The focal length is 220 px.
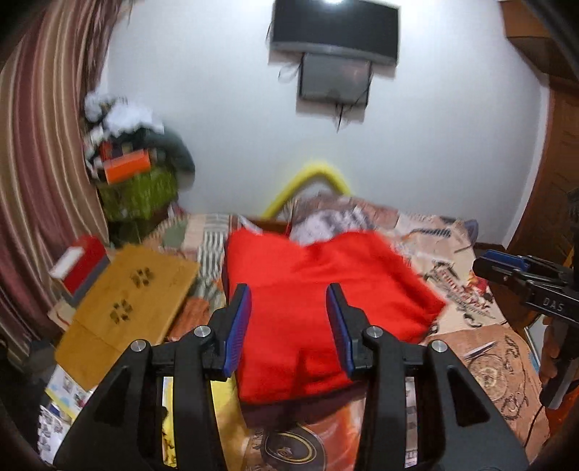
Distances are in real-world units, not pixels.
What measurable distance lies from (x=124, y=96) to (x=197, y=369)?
186.3cm

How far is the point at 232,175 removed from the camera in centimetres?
140.2

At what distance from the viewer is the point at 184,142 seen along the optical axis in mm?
1272

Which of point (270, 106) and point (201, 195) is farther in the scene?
point (201, 195)

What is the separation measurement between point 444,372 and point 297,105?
4.422 feet

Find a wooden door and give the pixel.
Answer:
(554,174)

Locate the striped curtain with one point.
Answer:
(40,152)

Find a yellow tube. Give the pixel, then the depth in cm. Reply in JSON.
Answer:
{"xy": [315, 169], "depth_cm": 133.8}

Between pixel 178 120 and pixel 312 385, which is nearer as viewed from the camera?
pixel 312 385

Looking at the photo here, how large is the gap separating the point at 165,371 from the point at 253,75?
139.2cm

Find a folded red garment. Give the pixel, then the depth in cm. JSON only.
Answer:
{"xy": [311, 297], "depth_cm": 21.3}

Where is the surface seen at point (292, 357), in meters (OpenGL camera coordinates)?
(0.002, -0.100, -0.160)

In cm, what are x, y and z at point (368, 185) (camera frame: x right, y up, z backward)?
(52.5, 32.1, -138.4)

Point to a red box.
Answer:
(78, 265)

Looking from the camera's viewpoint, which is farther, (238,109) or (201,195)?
(201,195)

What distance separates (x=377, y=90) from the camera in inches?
40.79

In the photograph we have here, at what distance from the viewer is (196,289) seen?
64.2cm

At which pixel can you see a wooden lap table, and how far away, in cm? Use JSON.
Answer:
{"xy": [127, 304], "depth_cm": 45.8}

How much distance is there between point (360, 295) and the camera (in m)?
0.226

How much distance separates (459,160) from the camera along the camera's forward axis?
3.906 feet

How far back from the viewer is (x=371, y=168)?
4.331ft

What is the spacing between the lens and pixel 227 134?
4.100ft

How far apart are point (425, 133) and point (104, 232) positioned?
7.217 ft
